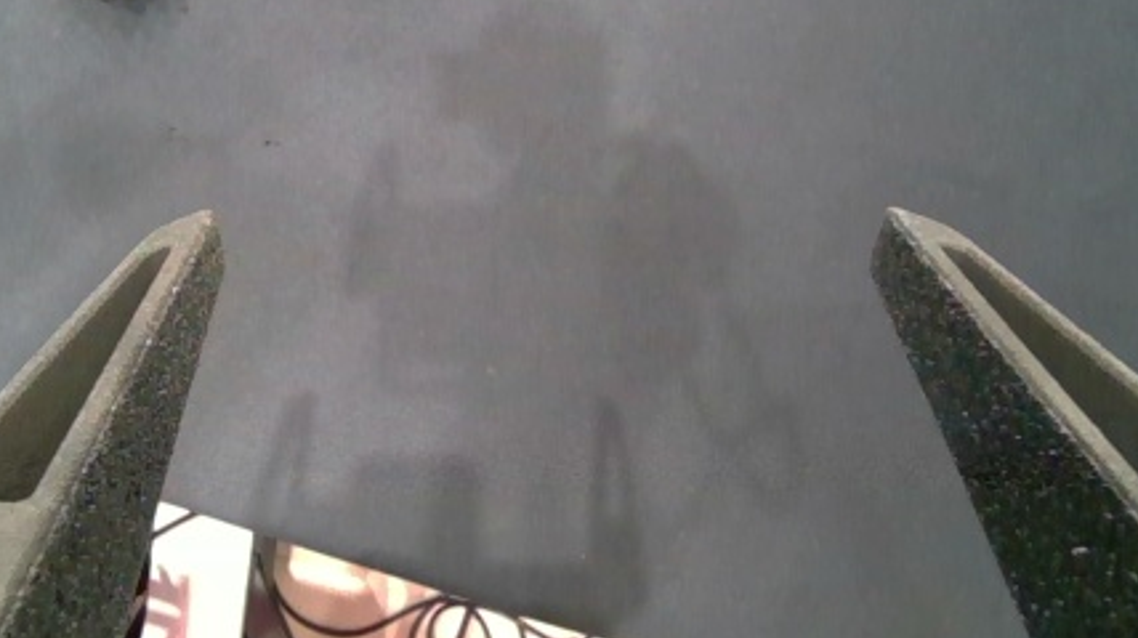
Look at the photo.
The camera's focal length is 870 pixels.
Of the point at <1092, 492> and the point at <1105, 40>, the point at <1105, 40> is lower.
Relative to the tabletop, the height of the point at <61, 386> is 19.6cm.
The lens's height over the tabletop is 29.1cm.
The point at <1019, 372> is 20.4cm above the tabletop.
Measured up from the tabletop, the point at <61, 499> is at 20.8cm.
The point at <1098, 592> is 21.3cm above the tabletop.
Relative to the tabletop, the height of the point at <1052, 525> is 20.7cm.
